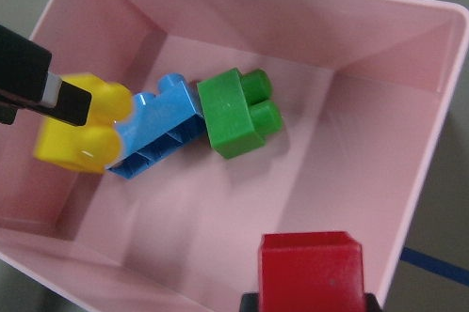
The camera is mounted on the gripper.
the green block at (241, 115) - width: 55 millimeters
